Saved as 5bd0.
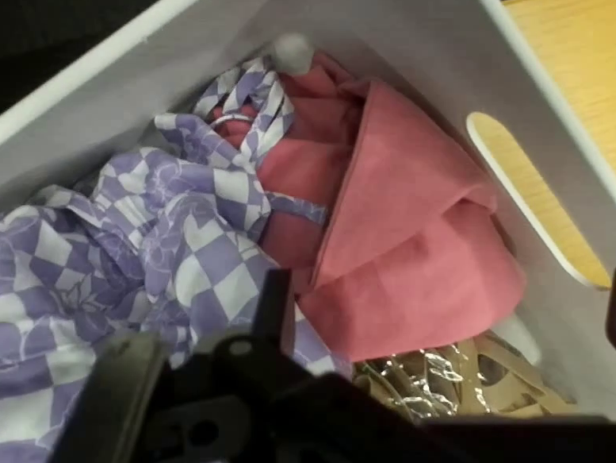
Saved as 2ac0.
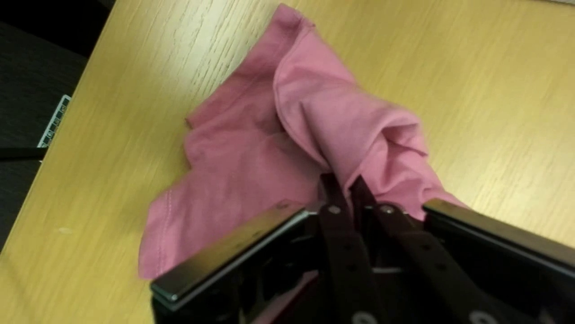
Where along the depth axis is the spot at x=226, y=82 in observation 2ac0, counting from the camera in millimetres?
216 millimeters

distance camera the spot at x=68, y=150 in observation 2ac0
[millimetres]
220 millimeters

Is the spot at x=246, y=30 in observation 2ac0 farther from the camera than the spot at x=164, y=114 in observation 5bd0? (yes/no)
No

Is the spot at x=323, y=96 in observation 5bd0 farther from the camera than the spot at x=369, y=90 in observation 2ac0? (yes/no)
Yes

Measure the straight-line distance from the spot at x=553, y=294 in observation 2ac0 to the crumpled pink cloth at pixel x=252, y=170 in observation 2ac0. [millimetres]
147 millimeters

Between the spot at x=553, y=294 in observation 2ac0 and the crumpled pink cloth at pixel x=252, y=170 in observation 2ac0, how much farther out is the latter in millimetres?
110 millimeters

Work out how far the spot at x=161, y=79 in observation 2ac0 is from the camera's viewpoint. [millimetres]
222 millimeters

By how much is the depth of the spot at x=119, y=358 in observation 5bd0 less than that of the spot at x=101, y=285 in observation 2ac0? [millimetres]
122 millimeters

